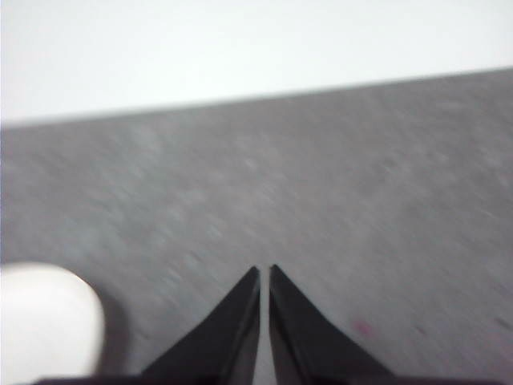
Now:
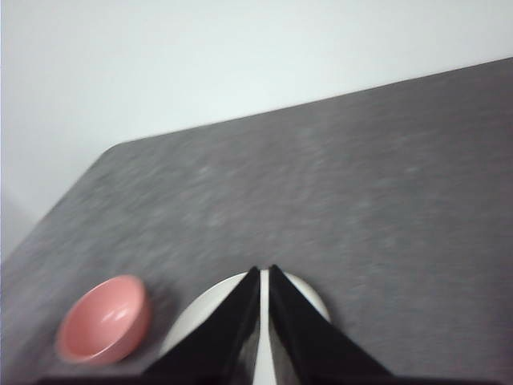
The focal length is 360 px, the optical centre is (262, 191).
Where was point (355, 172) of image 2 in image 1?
[191, 167]
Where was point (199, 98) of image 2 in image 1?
[20, 88]
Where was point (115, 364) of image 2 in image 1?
out of view
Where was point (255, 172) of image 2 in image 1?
[70, 167]
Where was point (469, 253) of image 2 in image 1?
[298, 237]
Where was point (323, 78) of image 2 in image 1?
[173, 83]
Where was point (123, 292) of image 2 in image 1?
out of view
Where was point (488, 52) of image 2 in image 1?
[329, 80]
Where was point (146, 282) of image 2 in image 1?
out of view
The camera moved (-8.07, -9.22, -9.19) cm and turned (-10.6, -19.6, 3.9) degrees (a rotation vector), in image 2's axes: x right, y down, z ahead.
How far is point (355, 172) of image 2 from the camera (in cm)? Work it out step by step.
In image 1: (191, 167)
Lens distortion: small
Without the rotation = (191, 167) rotated by (10.6, 19.6, -3.9) degrees = (312, 99)
Parallax in y = 99 - 172 = -73 px
Pixels from centre = 99 - 191 = -92 px
Depth = (focal length × move down - pixels from centre × move ahead) / parallax = (360 × (-9.22) - (-92) × (-9.19)) / (-73) = (-3319.2 - 845.48) / (-73) = -4164.68 / (-73) = 57.1 cm
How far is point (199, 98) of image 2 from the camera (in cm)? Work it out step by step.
In image 1: (20, 88)
Lens distortion: small
Without the rotation = (20, 88) rotated by (10.6, 19.6, -3.9) degrees = (154, 45)
Parallax in y = 45 - 98 = -53 px
Pixels from centre = 45 - 191 = -146 px
Depth = (focal length × move down - pixels from centre × move ahead) / parallax = (360 × (-9.22) - (-146) × (-9.19)) / (-53) = (-3319.2 - 1341.74) / (-53) = -4660.94 / (-53) = 87.9 cm
